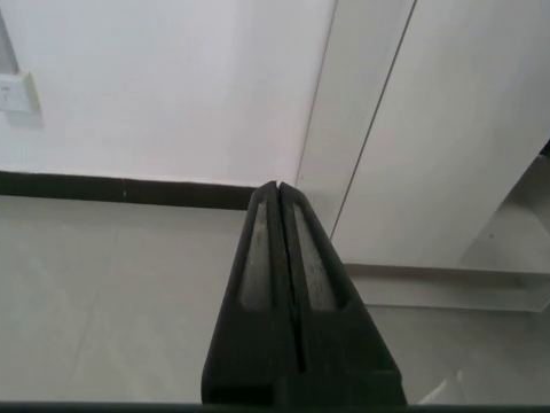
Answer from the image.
Query: Under 1000 mm from the camera, the point at <141, 68>? Return a boolean.
Result: true
Query: distance camera the point at <535, 147>
No need to be exact. Tell me briefly.
Result: The point at <535, 147> is at a depth of 580 mm.
Query: Is the point at <194, 236> farther from the camera than the point at <219, 17>, or is it the other way around? Use a full sentence.
Result: Depth comparison of the point at <194, 236> and the point at <219, 17>: the farther is the point at <194, 236>.
Query: Is the point at <13, 259> or is the point at <419, 203> the farther one from the camera? Use a full sentence.
Result: Of the point at <13, 259> and the point at <419, 203>, the camera is farther from the point at <13, 259>.
Query: What's the camera's distance to the point at <403, 305>? No need to be exact. Use a full sentence.
Result: The range from the camera to the point at <403, 305> is 831 mm.
